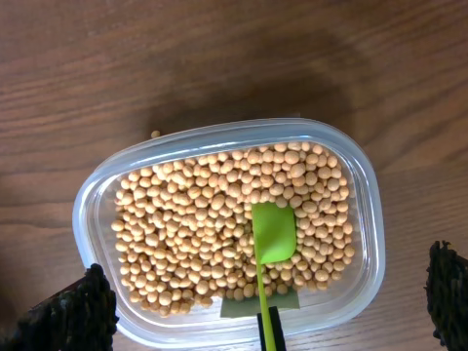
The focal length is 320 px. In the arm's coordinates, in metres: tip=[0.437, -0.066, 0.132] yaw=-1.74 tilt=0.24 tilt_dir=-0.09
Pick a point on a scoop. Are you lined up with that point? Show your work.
Scoop: pixel (273, 218)
Where the gripper would land: (261, 207)
Gap right in the image ≈ 0.006 m
Gap up in the image ≈ -0.006 m
Image right, in the arm's axes = (cos(yaw), sin(yaw)) = (cos(-1.74), sin(-1.74)) = (-0.168, -0.986)
Image up, in the arm's axes = (-sin(yaw), cos(yaw)) = (0.986, -0.168)
Move = gap right × image right + gap up × image up = 0.006 × (-0.168, -0.986) + (-0.006) × (0.986, -0.168) = (-0.007, -0.005) m
Goal = tip + move = (0.437, -0.066) + (-0.007, -0.005) = (0.430, -0.071) m
Distance to move = √((-0.007)² + (-0.005)²) = 0.009 m
Lined up (within 0.02 m)? 0.009 < 0.02, so yes
